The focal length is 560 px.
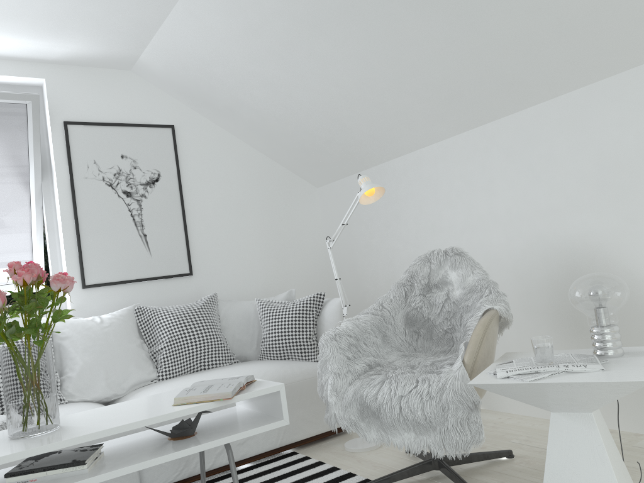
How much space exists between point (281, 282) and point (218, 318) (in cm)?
87

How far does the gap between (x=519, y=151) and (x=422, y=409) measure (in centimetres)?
156

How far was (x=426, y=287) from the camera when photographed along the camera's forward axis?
2752 mm

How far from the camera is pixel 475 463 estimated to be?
246 cm

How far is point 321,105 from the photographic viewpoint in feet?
11.4

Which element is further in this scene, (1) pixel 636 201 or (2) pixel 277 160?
(2) pixel 277 160

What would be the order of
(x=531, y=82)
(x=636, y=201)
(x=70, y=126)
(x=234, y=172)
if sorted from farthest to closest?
(x=234, y=172)
(x=70, y=126)
(x=531, y=82)
(x=636, y=201)

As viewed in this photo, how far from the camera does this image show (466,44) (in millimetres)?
2628

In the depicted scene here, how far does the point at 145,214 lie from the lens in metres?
3.76

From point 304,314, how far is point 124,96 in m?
1.94

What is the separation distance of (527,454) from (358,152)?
217 cm

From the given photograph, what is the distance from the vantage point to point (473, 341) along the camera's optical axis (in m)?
2.06

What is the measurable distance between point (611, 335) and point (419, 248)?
1.86 metres

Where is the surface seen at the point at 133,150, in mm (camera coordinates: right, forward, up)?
(-1272, 3767, 614)

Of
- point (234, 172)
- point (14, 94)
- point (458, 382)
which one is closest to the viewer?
point (458, 382)

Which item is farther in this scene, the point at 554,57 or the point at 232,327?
the point at 232,327

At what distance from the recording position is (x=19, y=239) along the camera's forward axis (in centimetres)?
366

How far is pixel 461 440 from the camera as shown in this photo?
1.99 meters

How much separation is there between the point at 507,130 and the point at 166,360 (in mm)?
2257

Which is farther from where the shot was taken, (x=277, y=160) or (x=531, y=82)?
(x=277, y=160)

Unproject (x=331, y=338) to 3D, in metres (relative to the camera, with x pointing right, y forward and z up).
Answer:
(0.04, 2.40, -0.42)

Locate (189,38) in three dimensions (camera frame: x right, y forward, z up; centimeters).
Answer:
(-78, 329, 120)

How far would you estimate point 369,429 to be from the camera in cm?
217
